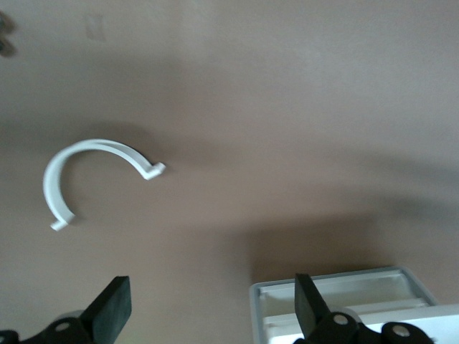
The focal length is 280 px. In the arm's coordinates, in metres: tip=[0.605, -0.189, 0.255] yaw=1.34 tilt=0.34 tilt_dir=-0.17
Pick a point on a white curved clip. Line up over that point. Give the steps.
White curved clip: pixel (70, 152)
Going straight down, the gripper lands at: (219, 144)
Gap right in the image ≈ -0.207 m
Gap up in the image ≈ -0.001 m
Image right, in the arm's axes = (cos(yaw), sin(yaw)) = (cos(1.34), sin(1.34)) = (0.229, 0.973)
Image up, in the arm's axes = (-sin(yaw), cos(yaw)) = (-0.973, 0.229)
Move = gap right * image right + gap up * image up = -0.207 * (0.229, 0.973) + (-0.001) * (-0.973, 0.229) = (-0.046, -0.202) m
Goal = tip + move = (0.605, -0.189) + (-0.046, -0.202) = (0.559, -0.391) m
Distance to move = sqrt((-0.046)^2 + (-0.202)^2) = 0.207 m
Already lined up (within 0.02 m)? 0.207 >= 0.02, so no
